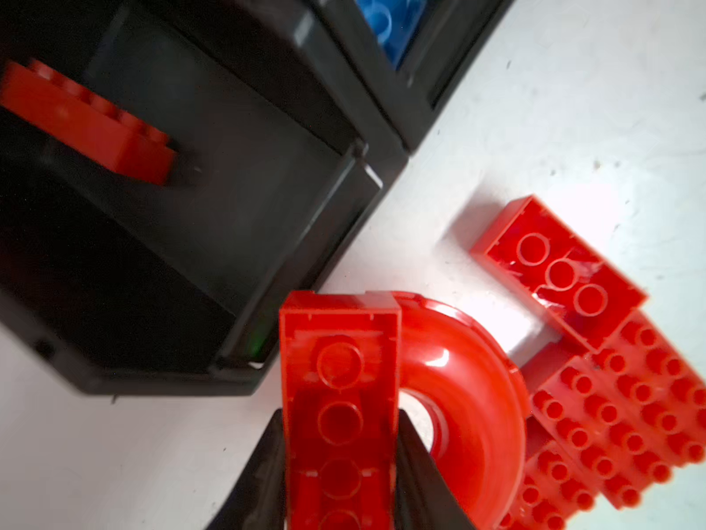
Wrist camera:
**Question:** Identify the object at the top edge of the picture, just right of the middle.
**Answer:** It is a blue toy brick, partly cut off by the edge of the picture.

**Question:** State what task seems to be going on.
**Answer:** sorting toy bricks into black bins

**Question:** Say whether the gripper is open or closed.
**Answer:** The gripper is closed around a red toy brick.

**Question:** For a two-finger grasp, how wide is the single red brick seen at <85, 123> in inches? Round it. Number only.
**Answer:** 1

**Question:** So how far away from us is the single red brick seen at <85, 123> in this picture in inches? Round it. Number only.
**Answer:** 5

